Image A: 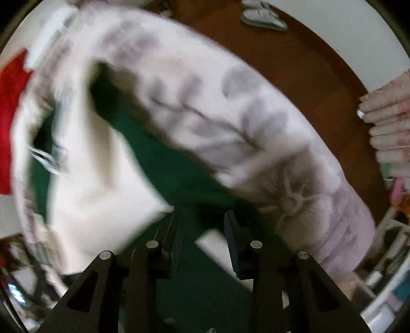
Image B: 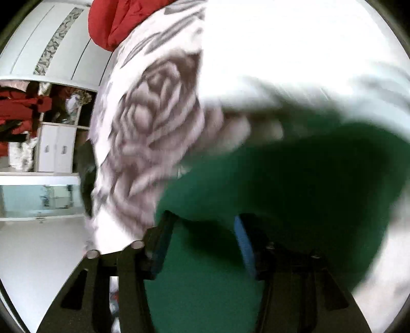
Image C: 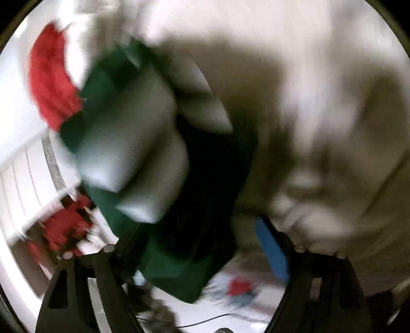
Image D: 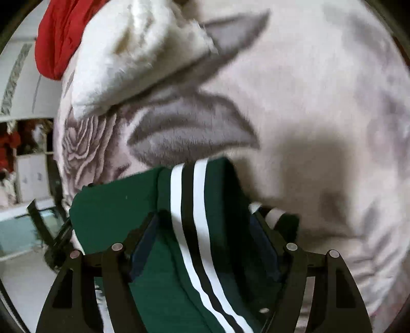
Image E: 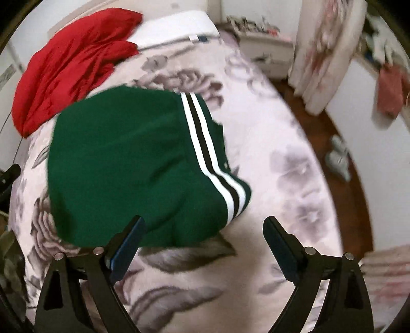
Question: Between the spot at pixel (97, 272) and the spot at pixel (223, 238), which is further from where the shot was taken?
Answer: The spot at pixel (223, 238), by depth.

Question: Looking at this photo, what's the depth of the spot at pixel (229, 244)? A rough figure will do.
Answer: Its depth is about 24 centimetres.

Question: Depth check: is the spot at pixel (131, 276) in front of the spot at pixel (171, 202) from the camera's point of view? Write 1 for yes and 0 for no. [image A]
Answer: 1

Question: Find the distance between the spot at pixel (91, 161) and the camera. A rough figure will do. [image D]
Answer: It's 29 centimetres away.

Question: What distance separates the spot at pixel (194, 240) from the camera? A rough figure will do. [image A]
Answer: It's 12 centimetres away.

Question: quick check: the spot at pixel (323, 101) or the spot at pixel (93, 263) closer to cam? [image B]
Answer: Pretty sure it's the spot at pixel (93, 263).

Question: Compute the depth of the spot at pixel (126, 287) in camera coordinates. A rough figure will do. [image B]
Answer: The depth is 5 centimetres.

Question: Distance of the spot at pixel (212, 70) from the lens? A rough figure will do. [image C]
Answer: Approximately 11 centimetres.

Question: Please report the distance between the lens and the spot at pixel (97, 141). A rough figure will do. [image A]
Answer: About 13 centimetres.

